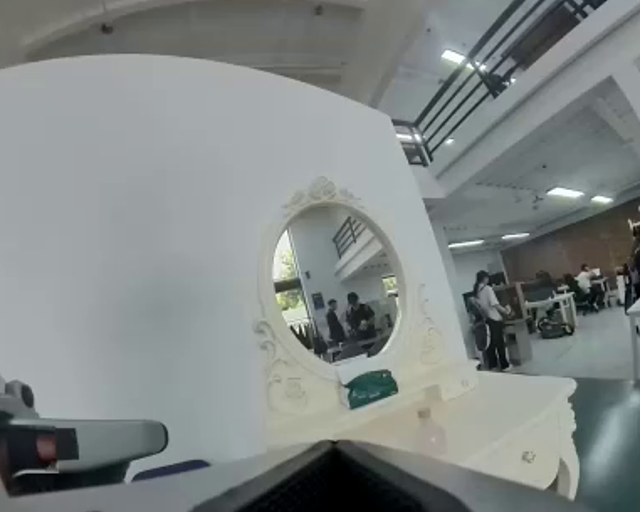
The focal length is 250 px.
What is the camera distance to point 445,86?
9.290ft

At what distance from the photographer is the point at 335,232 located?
2.970 feet

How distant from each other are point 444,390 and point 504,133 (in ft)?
8.587

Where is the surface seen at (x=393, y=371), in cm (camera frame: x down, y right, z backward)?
(38.0, 24.5, -75.4)

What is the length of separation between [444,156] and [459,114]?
0.622 metres

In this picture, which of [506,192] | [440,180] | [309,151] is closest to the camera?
[309,151]

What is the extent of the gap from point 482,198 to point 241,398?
4.063m

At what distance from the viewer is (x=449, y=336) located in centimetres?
85.5

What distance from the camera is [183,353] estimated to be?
24.32 inches

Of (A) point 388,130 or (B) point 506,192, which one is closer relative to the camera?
(A) point 388,130

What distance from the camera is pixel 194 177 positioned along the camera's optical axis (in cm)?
80.3

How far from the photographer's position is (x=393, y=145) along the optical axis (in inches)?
44.46

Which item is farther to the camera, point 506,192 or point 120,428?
point 506,192

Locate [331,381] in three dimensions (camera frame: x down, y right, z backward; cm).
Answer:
(37.9, 3.2, -69.9)

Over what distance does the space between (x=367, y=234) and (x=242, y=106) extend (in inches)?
27.87

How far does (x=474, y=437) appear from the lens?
1.357ft

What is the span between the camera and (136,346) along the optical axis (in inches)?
22.94

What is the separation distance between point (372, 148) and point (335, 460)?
1153 mm

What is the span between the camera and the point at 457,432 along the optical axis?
0.460 metres

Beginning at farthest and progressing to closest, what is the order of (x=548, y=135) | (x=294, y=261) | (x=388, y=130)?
1. (x=548, y=135)
2. (x=388, y=130)
3. (x=294, y=261)

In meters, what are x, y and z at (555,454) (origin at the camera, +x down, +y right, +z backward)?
(0.486, 0.619, -0.367)

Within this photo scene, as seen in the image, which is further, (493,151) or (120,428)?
(493,151)

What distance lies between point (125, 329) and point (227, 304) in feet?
0.977
